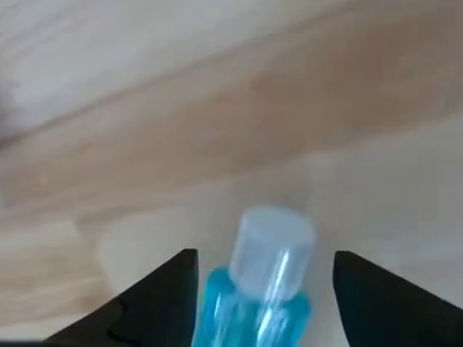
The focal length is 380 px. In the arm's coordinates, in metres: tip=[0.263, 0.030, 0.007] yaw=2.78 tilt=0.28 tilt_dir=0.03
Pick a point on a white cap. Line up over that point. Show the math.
White cap: pixel (275, 241)
Spot straight below the gripper: (271, 250)
Offset right in the image ≈ 0.001 m
Offset up in the image ≈ 0.003 m
Image right, in the arm's axes = (cos(yaw), sin(yaw)) = (cos(2.78), sin(2.78)) = (-0.935, 0.354)
Image up, in the arm's axes = (-sin(yaw), cos(yaw)) = (-0.354, -0.935)
Move = offset right × image right + offset up × image up = 0.001 × (-0.935, 0.354) + 0.003 × (-0.354, -0.935) = (-0.002, -0.002) m
Goal = tip + move = (0.263, 0.030) + (-0.002, -0.002) = (0.261, 0.028) m
Distance to move = √((-0.002)² + (-0.002)²) = 0.003 m
Already lined up (within 0.02 m)? 0.003 < 0.02, so yes
